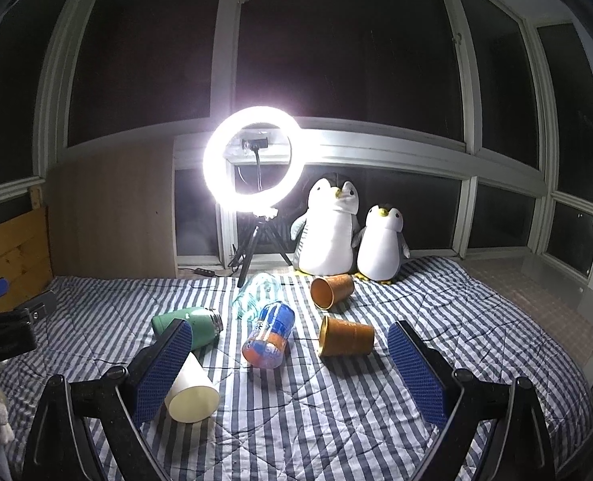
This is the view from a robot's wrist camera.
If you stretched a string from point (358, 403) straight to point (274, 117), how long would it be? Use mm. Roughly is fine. 579
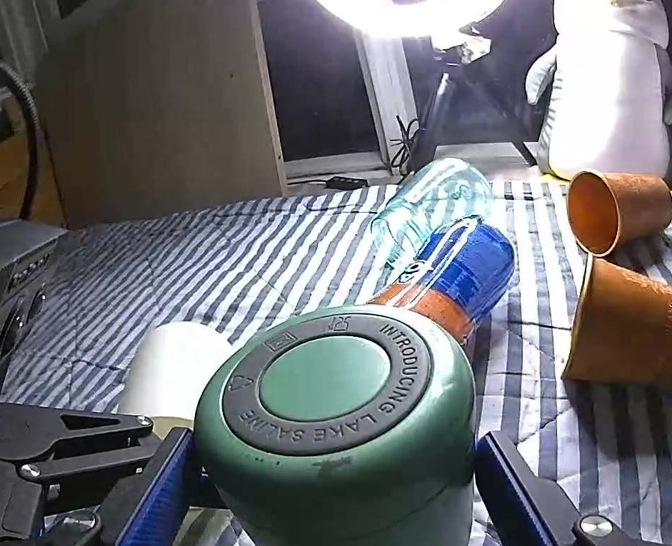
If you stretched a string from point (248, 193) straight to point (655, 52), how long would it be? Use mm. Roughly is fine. 571
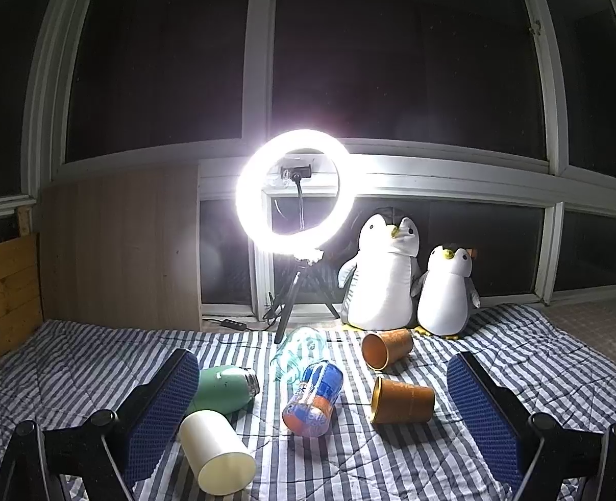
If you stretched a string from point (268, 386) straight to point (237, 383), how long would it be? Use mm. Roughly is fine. 90
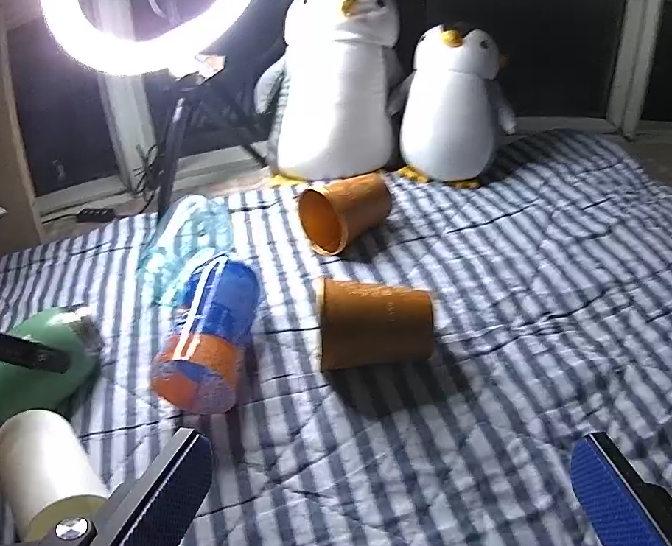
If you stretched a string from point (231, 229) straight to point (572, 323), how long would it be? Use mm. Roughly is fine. 341
